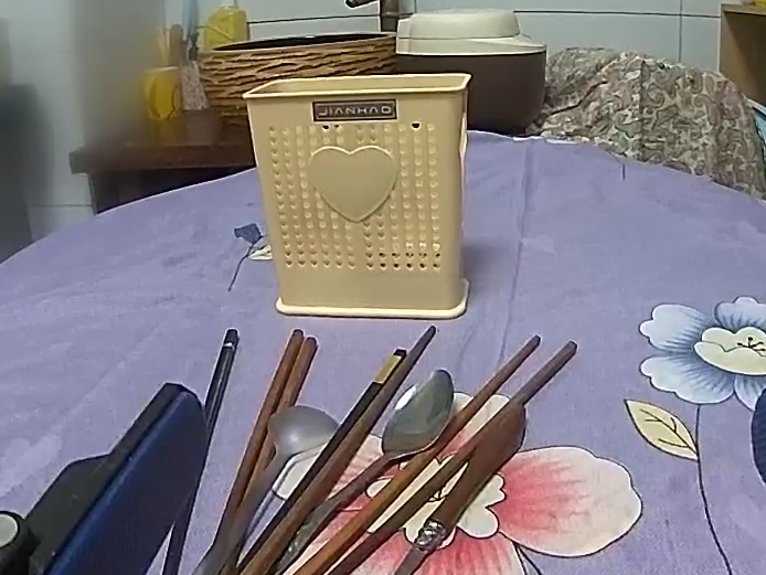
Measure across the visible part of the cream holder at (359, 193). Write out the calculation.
Real size ≈ 13.0 cm
Edges: (263, 196), (461, 196)
Size in pixels = 461 - 263 = 198 px
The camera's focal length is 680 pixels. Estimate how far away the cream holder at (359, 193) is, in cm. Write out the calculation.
Depth = focal length * real size / size in pixels = 680 * 13.0 / 198 = 44.6 cm
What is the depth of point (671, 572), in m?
0.229
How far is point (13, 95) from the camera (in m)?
0.971
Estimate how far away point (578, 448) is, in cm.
31.2
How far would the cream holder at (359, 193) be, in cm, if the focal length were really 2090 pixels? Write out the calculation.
Depth = focal length * real size / size in pixels = 2090 * 13.0 / 198 = 137.2 cm
